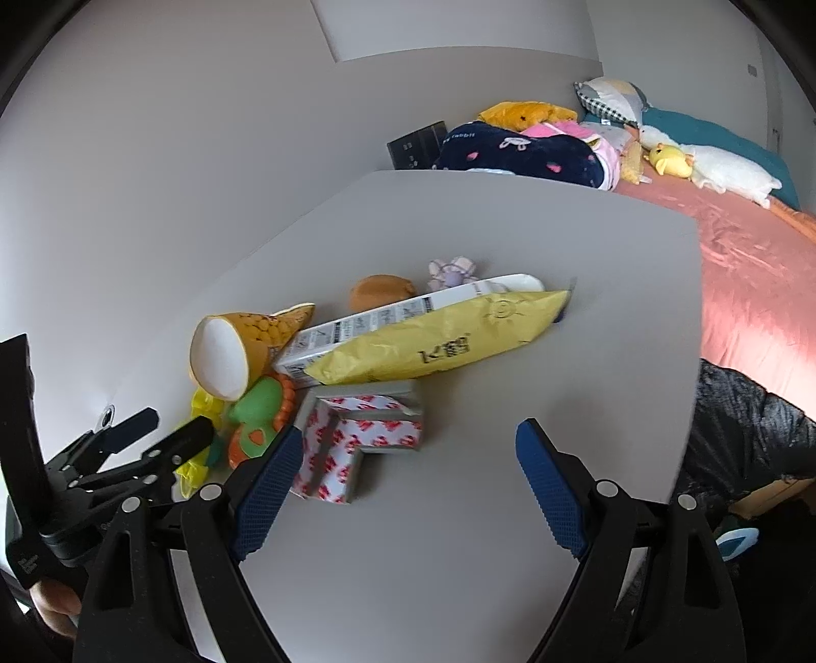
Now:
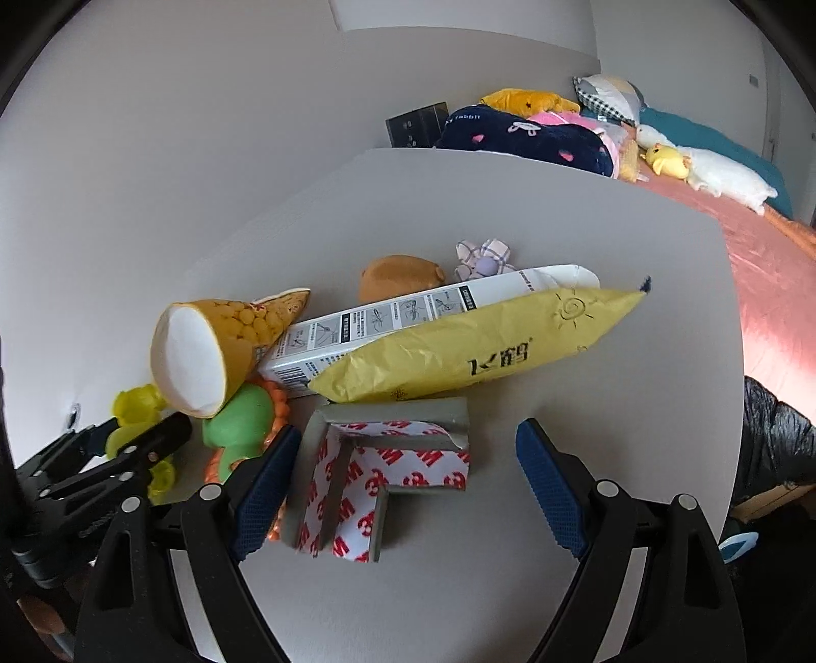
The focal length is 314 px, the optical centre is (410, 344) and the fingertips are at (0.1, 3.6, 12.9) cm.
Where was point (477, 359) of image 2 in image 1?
[424, 350]
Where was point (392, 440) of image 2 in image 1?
[366, 414]
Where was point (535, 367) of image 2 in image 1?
[483, 358]
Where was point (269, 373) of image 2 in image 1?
[280, 367]
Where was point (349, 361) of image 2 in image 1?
[333, 354]
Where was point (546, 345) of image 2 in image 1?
[485, 339]
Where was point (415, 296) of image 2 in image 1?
[389, 307]
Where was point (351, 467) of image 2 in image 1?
[336, 433]
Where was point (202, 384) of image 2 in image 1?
[230, 375]
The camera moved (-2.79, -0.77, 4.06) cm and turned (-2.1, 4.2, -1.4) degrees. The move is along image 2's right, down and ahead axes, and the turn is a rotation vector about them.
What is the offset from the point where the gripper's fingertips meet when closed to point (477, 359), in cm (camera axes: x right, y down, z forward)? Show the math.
In image 1: (424, 350)
Lens distortion: small
With the camera's turn undone = (424, 350) rotated by (2.1, -4.2, 1.4) degrees = (401, 339)
Parallax in x = 401 - 477 = -76 px
Pixels from centre = 401 - 410 = -9 px
Depth = (focal length * move right - pixels from centre * move ahead) / parallax = (314 * (-2.79) - (-9) * 4.06) / (-76) = (-876.06 - (-36.54)) / (-76) = -839.52 / (-76) = 11.0 cm
Right of the camera = (x - centre x) * depth / focal length = (477 - 410) * 11.0 / 314 = 2.3 cm
Down from the camera = (y - centre y) * depth / focal length = (359 - 344) * 11.0 / 314 = 0.5 cm
From the fingertips = (right, down, depth) - fingertips = (2.3, 0.5, 11.0) - (0.1, 3.6, 12.9) = (2.2, -3.1, -1.9) cm
Is that point where the fingertips would close? no
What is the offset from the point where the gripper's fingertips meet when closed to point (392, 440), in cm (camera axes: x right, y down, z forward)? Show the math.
In image 1: (366, 414)
Lens distortion: small
With the camera's turn undone = (366, 414) rotated by (2.1, -4.2, 1.4) degrees = (341, 401)
Parallax in x = 341 - 392 = -51 px
Pixels from centre = 341 - 410 = -69 px
Depth = (focal length * move right - pixels from centre * move ahead) / parallax = (314 * (-2.79) - (-69) * 4.06) / (-51) = (-876.06 - (-280.14)) / (-51) = -595.92 / (-51) = 11.7 cm
Right of the camera = (x - centre x) * depth / focal length = (392 - 410) * 11.7 / 314 = -0.7 cm
Down from the camera = (y - centre y) * depth / focal length = (440 - 344) * 11.7 / 314 = 3.6 cm
From the fingertips = (right, down, depth) - fingertips = (-0.7, 3.6, 11.7) - (0.1, 3.6, 12.9) = (-0.8, 0.0, -1.2) cm
Is that point where the fingertips would close? yes
